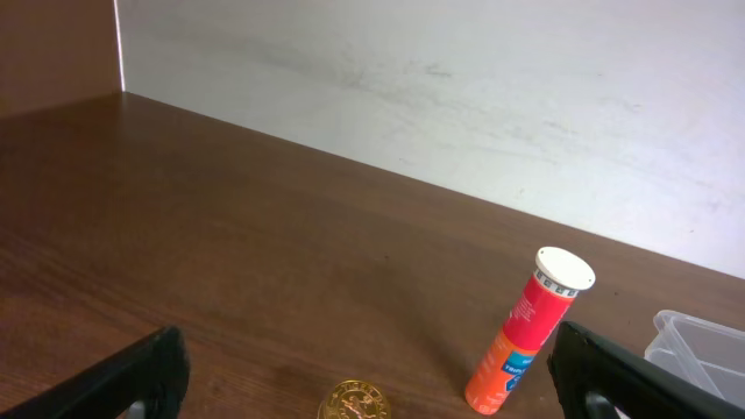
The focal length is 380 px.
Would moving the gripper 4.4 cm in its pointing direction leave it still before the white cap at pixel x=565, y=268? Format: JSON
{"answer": true}
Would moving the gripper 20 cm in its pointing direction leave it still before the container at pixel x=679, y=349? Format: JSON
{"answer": false}
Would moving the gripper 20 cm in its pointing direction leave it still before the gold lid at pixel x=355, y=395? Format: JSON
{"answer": false}
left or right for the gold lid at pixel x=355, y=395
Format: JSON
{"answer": "left"}
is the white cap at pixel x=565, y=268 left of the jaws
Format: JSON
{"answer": false}
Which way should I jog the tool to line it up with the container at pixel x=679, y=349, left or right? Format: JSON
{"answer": "right"}
